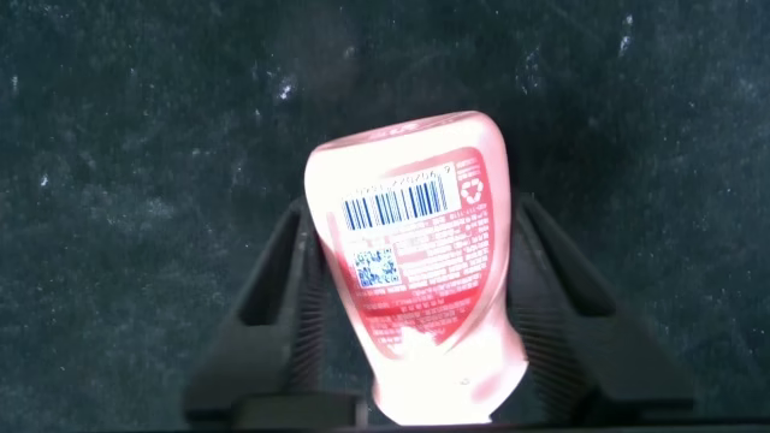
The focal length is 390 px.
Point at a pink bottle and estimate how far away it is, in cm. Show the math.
Position in the image: (407, 185)
Edges: (339, 293), (508, 259)
Size in pixels = sqrt((508 - 339)**2 + (293 - 259)**2) = 172 px
Physical size ~ 4.4 cm
Distance = focal length * physical size / size in pixels = 390 * 4.4 / 172 = 10.0 cm
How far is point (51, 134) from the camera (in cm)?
11.2
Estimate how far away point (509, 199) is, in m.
0.101
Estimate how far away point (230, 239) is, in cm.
12.3
